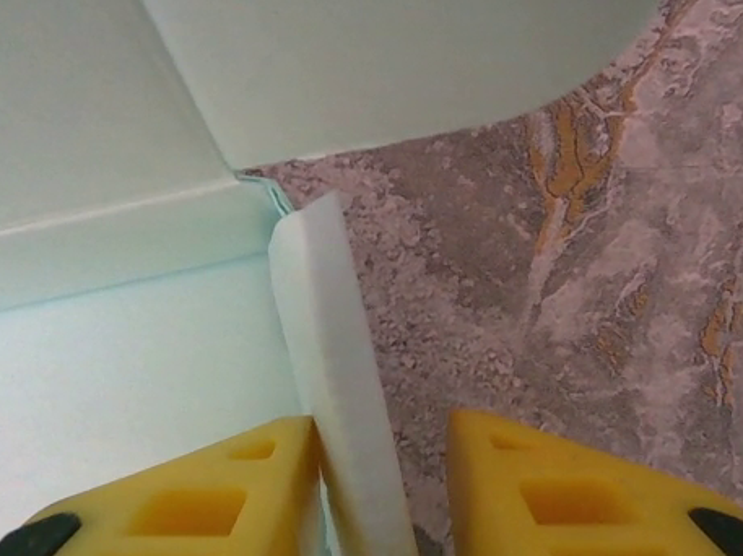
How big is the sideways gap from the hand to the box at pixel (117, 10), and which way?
4.3 centimetres to the left
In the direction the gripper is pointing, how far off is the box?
3.8 centimetres
